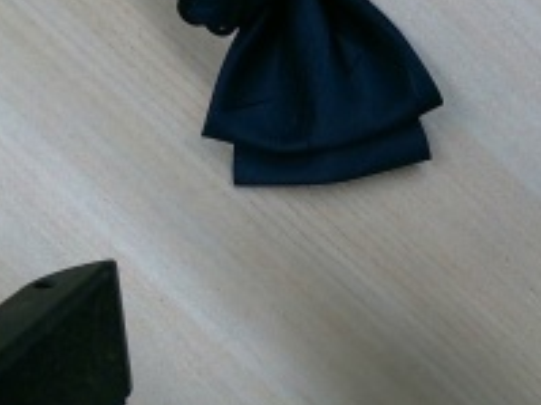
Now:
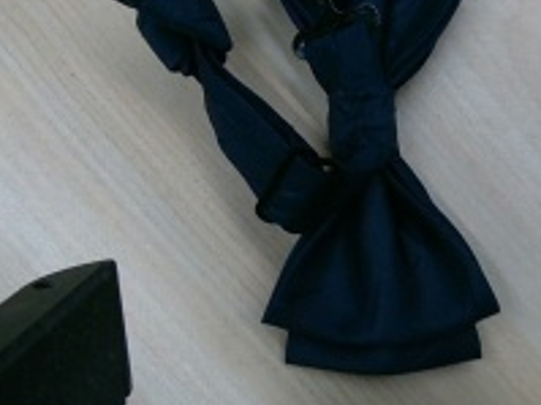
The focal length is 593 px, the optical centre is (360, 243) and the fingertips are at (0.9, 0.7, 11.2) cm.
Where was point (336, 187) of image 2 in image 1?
out of view
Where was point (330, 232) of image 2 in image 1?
[262, 35]
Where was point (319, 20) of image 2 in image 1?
out of view
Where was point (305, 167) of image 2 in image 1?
out of view
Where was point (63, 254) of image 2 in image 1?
[3, 98]
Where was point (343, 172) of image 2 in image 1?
out of view
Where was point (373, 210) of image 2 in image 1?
[305, 9]
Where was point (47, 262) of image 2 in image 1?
out of view
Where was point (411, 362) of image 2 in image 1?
[358, 167]
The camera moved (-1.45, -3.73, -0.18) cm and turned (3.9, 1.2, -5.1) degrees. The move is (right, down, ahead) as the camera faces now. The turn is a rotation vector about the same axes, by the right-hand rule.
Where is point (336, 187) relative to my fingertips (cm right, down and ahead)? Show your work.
Match in image 1: out of view, so can't triangulate
Estimated depth ≈ 13.5 cm
Right of the camera = (x - centre x) × depth / focal length = (336 - 360) × 13.5 / 593 = -0.5 cm
Down from the camera = (y - centre y) × depth / focal length = (187 - 243) × 13.5 / 593 = -1.3 cm
Offset = (right, down, depth) - fingertips = (-0.5, -1.3, 13.5) - (0.9, 0.7, 11.2) = (-1.4, -2.0, 2.3) cm
Between the fingers? no
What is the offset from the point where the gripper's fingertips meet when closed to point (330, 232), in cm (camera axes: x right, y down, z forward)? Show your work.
Match in image 1: (262, 35)
Lens distortion: small
With the camera's turn undone = (262, 35) rotated by (-3.9, -1.2, 5.1) degrees = (268, 70)
Shift in y = 70 - 232 = -162 px
Pixels from centre = 70 - 243 = -173 px
Depth = (focal length × move down - pixels from centre × move ahead) / shift = (593 × (-3.73) - (-173) × (-0.18)) / (-162) = (-2211.89 - 31.14) / (-162) = -2243.03 / (-162) = 13.8 cm
Right of the camera = (x - centre x) × depth / focal length = (330 - 360) × 13.8 / 593 = -0.7 cm
Down from the camera = (y - centre y) × depth / focal length = (232 - 243) × 13.8 / 593 = -0.3 cm
Offset = (right, down, depth) - fingertips = (-0.7, -0.3, 13.8) - (0.9, 0.7, 11.2) = (-1.6, -1.0, 2.6) cm
Between the fingers? no
